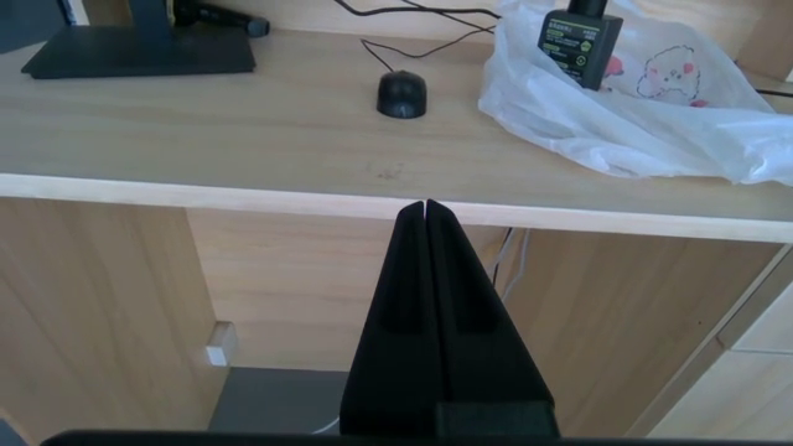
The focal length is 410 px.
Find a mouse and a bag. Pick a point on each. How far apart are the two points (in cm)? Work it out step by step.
Mouse: pixel (402, 94), depth: about 40.5 cm
Bag: pixel (644, 112), depth: about 29.9 cm
Offset across the image: about 18.6 cm
Depth offset = 40.5 - 29.9 = 10.6 cm
Total distance = sqrt(offset across the image^2 + depth offset^2) = sqrt(18.6^2 + 10.6^2) = 21.4 cm
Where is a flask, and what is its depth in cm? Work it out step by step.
Pixel: (576, 36)
Edges: (543, 25), (613, 50)
Size in pixels = sqrt((613 - 543)^2 + (50 - 25)^2) = 74 px
Actual size: about 6.9 cm
Distance from the camera = focal length * actual size / size in pixels = 410 * 6.9 / 74 = 38.2 cm
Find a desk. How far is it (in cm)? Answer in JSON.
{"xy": [186, 136], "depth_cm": 35.3}
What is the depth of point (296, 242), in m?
0.91
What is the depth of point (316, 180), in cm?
30.7
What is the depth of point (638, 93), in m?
0.48
